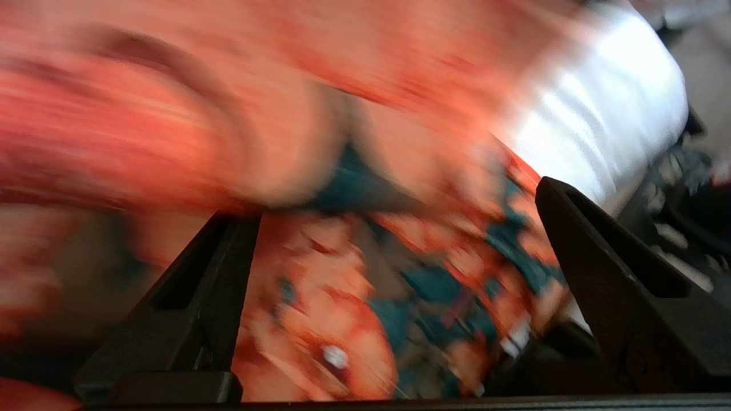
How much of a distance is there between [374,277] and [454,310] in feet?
0.264

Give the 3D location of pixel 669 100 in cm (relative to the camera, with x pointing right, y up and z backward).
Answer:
(37.3, 13.4, -45.3)

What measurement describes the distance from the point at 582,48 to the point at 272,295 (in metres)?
0.409

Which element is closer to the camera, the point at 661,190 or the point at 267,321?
the point at 267,321

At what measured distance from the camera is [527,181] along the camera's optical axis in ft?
1.151

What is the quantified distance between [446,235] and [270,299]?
160mm

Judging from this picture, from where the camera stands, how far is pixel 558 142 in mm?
380

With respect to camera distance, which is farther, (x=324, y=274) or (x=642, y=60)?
(x=642, y=60)

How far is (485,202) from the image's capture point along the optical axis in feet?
1.081

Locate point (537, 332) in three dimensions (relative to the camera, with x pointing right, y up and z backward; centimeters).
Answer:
(16.1, -11.6, -34.7)

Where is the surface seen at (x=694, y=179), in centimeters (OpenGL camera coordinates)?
(34.1, 3.1, -38.3)

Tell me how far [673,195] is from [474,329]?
270 mm

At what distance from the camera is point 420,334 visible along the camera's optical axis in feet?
1.039

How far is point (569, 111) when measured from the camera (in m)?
0.388

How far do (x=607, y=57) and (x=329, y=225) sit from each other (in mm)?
367

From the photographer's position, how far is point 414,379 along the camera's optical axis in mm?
310

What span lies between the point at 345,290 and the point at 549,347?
0.196 meters

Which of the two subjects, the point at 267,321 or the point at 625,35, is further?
the point at 625,35

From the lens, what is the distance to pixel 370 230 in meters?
0.324

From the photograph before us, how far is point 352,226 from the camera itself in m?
0.321

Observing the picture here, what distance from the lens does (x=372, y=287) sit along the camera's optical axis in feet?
1.027
